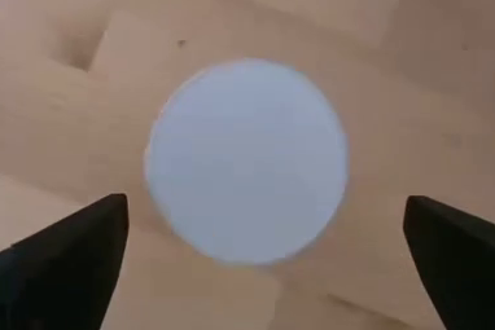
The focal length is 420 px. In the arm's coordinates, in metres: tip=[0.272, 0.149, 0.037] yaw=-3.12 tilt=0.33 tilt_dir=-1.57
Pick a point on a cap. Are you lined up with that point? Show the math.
Cap: at (246, 159)
Where the gripper would land: (272, 210)
Error right in the image ≈ -0.008 m
Error up in the image ≈ 0.014 m
Image right, in the arm's axes = (cos(yaw), sin(yaw)) = (cos(-3.12), sin(-3.12)) = (-1.000, -0.022)
Image up, in the arm's axes = (-sin(yaw), cos(yaw)) = (0.022, -1.000)
Move = error right × image right + error up × image up = -0.008 × (-1.000, -0.022) + 0.014 × (0.022, -1.000) = (0.008, -0.014) m
Target = tip + move = (0.272, 0.149) + (0.008, -0.014) = (0.280, 0.135) m
Distance to move = √(0.008² + (-0.014)²) = 0.016 m
Lined up (within 0.02 m)? 0.016 < 0.02, so yes
